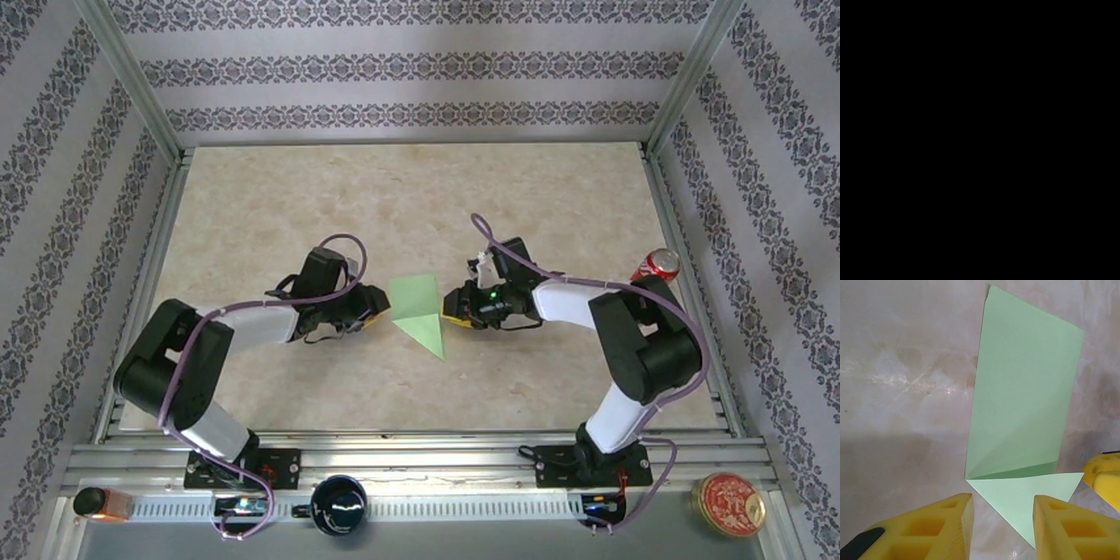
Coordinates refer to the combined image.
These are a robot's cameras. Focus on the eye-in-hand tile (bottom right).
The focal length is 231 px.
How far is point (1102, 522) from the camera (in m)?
0.07
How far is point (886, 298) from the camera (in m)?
0.08
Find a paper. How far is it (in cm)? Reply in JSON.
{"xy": [1023, 385], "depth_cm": 14.2}
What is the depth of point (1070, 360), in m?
0.18
